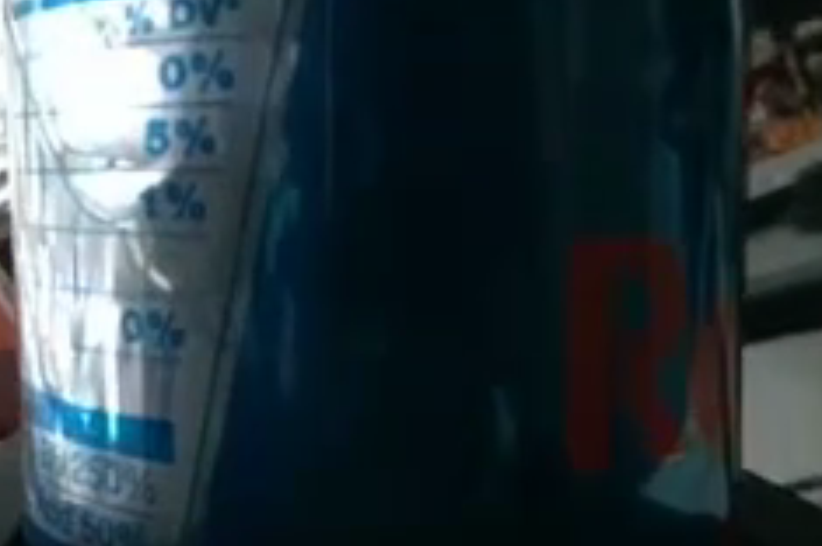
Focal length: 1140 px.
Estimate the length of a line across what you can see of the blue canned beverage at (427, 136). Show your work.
Physical size: about 4.5 cm
Edges: (12, 136), (736, 136)
Size in pixels = 736 - 12 = 724 px
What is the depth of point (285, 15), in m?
0.063
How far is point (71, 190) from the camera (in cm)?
7.0
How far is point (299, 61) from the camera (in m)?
0.063
